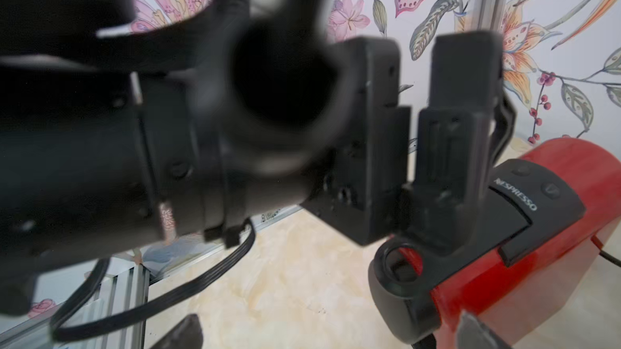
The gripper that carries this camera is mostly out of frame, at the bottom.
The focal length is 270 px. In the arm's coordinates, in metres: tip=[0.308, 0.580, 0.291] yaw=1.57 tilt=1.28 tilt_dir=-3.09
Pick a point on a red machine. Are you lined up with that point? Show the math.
Red machine: at (565, 185)
Going straight down, the gripper lands: below the image
Gap right in the image ≈ 0.163 m
Gap up in the image ≈ 0.105 m
Image right, in the arm's axes = (cos(yaw), sin(yaw)) = (cos(1.57), sin(1.57)) = (0.001, 1.000)
Image up, in the arm's axes = (-sin(yaw), cos(yaw)) = (-1.000, 0.001)
Move = gap right * image right + gap up * image up = 0.163 * (0.001, 1.000) + 0.105 * (-1.000, 0.001) = (-0.105, 0.163) m
Goal = tip + move = (0.308, 0.580) + (-0.105, 0.163) = (0.203, 0.743) m
Distance to move = sqrt((-0.105)^2 + 0.163^2) = 0.194 m
Lined up (within 0.02 m)? 0.194 >= 0.02, so no
